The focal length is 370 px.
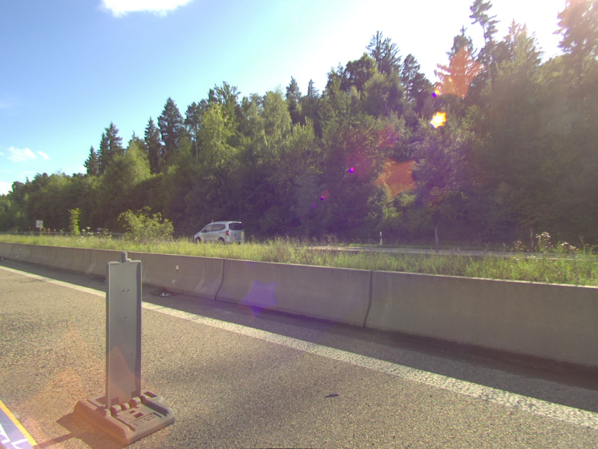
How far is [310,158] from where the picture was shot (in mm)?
33586

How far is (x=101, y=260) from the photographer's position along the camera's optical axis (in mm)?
11639

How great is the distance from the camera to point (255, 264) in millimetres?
7158

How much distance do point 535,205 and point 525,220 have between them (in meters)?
1.10

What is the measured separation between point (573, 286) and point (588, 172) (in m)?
22.4

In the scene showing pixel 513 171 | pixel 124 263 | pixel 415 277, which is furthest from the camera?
pixel 513 171

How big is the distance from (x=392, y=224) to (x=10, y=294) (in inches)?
964

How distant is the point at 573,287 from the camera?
161 inches

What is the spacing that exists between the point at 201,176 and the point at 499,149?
3089 centimetres

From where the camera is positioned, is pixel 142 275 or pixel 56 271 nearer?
pixel 142 275

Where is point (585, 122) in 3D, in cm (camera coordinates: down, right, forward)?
(-604, 1756, 2352)

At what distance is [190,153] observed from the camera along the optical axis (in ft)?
163

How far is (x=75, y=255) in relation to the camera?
13.1 m

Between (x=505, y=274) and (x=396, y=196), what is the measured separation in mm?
27667

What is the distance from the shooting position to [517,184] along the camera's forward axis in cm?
2571

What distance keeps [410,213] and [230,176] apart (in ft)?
62.6

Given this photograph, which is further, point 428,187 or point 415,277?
point 428,187

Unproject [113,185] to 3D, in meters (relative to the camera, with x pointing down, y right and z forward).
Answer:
(-5.94, -29.38, 57.74)

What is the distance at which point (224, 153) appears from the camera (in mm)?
41793

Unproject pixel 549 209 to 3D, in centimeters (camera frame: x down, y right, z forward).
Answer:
(-88, 1505, 2305)

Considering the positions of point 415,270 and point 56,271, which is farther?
point 56,271

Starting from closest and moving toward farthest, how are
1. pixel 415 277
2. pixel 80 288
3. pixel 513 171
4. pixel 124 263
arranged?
pixel 415 277 → pixel 80 288 → pixel 124 263 → pixel 513 171

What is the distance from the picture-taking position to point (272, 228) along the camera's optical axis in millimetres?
35408
